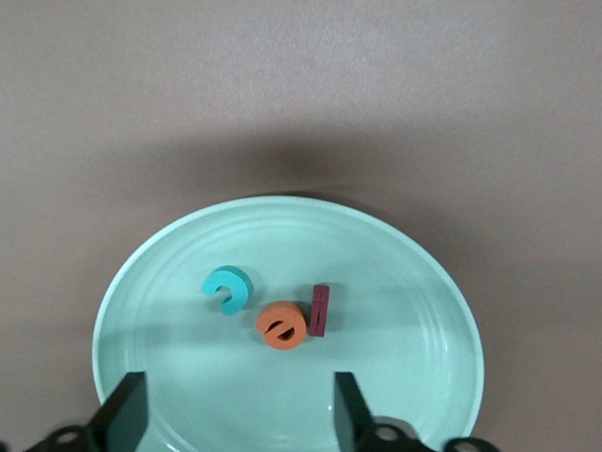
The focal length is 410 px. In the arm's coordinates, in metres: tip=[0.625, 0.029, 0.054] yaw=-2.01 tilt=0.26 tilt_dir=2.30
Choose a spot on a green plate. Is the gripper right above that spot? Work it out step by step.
Green plate: pixel (240, 407)
Going straight down, the gripper lands at: (255, 324)
Error right in the picture ≈ -0.010 m
Error up in the picture ≈ -0.056 m
Picture right, in the arm's axes = (cos(yaw), sin(yaw)) = (cos(-2.01), sin(-2.01)) = (-0.425, -0.905)
Picture up, in the arm's axes = (-sin(yaw), cos(yaw)) = (0.905, -0.425)
Move = error right · picture right + error up · picture up = -0.010 · (-0.425, -0.905) + (-0.056) · (0.905, -0.425) = (-0.046, 0.033) m
New position = tip + move = (0.625, 0.029) + (-0.046, 0.033) = (0.579, 0.062) m
Length of the move = √((-0.046)² + 0.033²) = 0.057 m
Lined up (within 0.02 m)? 0.057 ≥ 0.02, so no
